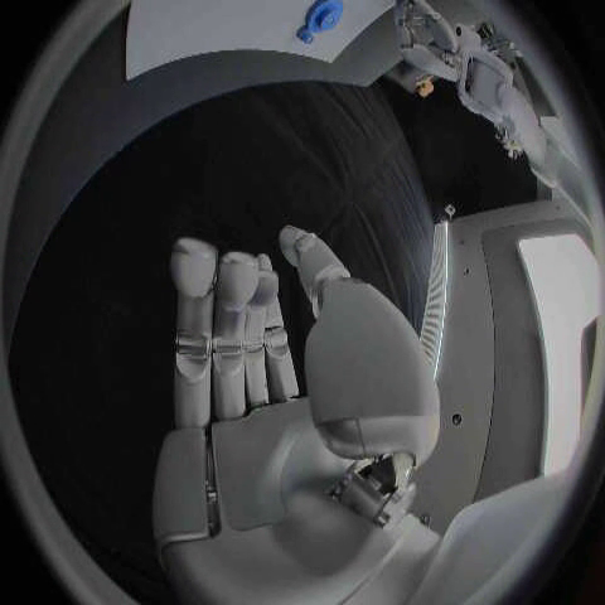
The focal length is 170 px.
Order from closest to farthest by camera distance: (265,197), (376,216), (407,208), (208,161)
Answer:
(208,161)
(265,197)
(376,216)
(407,208)

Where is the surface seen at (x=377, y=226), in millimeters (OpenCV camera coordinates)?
(590, -455, 1133)

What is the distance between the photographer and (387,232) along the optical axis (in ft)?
4.00

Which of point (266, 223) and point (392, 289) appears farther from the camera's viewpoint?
point (392, 289)

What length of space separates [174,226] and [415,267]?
6.494ft

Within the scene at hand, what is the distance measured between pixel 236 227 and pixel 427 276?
7.580ft

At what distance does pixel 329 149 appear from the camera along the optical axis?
86.9cm

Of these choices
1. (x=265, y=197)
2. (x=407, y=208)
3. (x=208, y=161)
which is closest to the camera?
(x=208, y=161)

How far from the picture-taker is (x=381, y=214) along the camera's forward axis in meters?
1.18

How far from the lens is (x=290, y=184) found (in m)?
0.69

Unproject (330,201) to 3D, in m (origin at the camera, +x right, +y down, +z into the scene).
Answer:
(0.180, -0.444, 0.854)

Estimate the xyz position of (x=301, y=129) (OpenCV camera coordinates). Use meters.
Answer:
(0.023, -0.754, 0.741)

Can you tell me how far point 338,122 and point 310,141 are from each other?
1.415ft

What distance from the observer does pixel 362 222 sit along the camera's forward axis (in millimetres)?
1022

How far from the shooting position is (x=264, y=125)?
0.60 metres

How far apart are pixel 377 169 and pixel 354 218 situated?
670 mm

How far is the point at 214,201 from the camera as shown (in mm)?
491

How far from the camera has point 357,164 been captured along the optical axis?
1.04m

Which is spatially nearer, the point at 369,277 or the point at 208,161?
the point at 208,161

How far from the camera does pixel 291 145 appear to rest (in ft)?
2.29

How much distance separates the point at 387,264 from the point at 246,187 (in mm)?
1078

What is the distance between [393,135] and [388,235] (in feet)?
4.98
